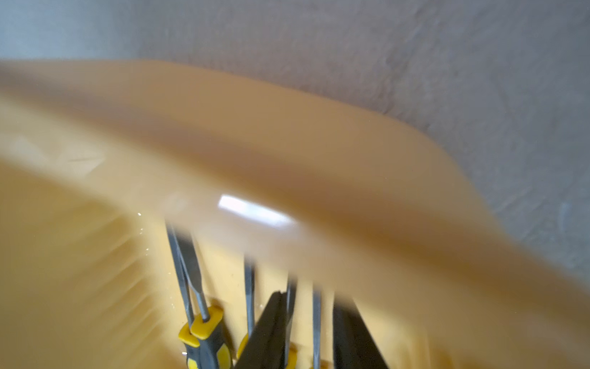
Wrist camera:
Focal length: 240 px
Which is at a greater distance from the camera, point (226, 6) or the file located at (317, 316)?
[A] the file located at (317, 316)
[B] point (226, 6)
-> A
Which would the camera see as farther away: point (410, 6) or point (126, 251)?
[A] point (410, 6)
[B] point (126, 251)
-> B
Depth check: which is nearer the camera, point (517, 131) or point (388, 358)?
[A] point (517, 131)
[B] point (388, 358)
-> A
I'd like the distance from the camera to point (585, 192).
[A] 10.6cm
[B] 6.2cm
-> B
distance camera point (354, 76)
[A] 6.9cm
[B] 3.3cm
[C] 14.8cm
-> A
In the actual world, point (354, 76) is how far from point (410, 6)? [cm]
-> 2.1cm.
